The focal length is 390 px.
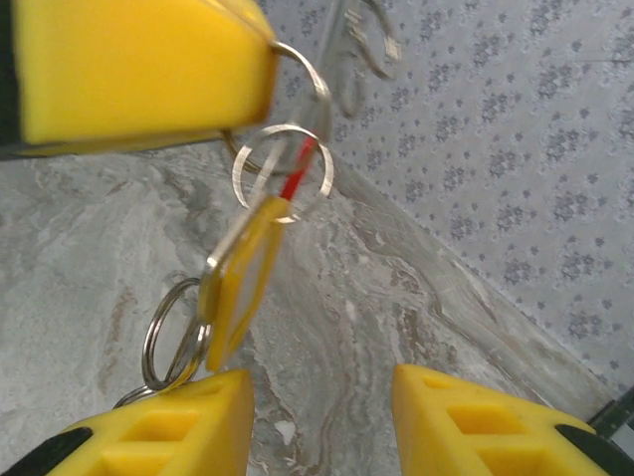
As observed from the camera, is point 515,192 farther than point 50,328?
Yes

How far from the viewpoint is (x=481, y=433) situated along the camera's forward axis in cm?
7.3

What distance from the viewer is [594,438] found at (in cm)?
6.0

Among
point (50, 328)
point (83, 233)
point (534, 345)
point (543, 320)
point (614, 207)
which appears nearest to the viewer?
point (50, 328)

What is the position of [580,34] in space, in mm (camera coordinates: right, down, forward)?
(343, -265, 499)

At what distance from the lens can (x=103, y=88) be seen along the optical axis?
6.2cm

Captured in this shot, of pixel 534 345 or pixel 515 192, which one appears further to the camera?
pixel 515 192

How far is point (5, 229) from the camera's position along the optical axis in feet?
1.449

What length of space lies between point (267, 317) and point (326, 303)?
0.273 feet

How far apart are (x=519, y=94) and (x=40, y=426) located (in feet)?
2.241

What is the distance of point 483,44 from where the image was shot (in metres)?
0.596

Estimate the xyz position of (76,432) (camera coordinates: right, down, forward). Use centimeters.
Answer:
(-4.0, 3.2, 6.4)

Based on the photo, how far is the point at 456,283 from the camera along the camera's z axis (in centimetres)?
60.7

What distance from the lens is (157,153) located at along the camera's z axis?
65.5 centimetres

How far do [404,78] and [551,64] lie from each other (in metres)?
0.253

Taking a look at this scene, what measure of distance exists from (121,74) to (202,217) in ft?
1.688

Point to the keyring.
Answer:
(296,173)

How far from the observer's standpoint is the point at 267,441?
34.1 centimetres
